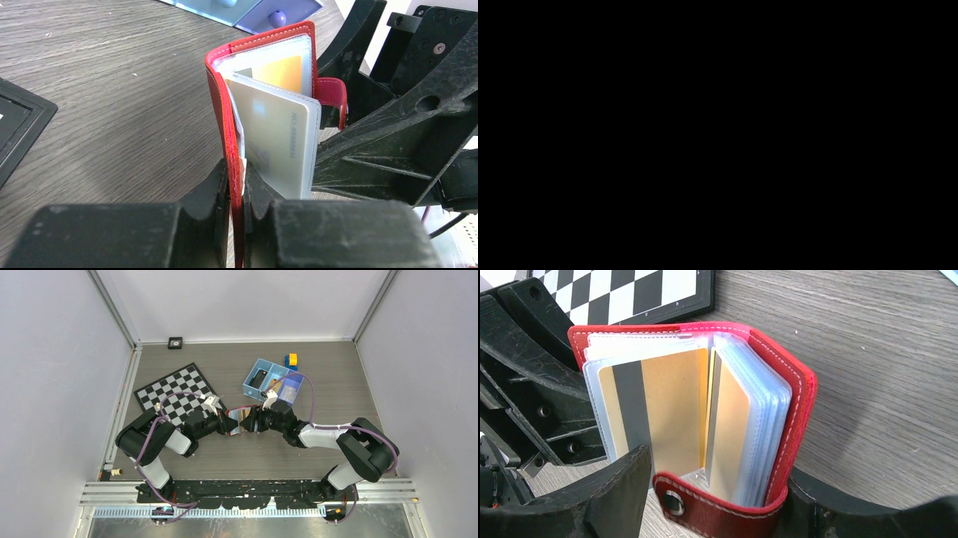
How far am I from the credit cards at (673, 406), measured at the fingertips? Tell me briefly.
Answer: I estimate 3.2 centimetres.
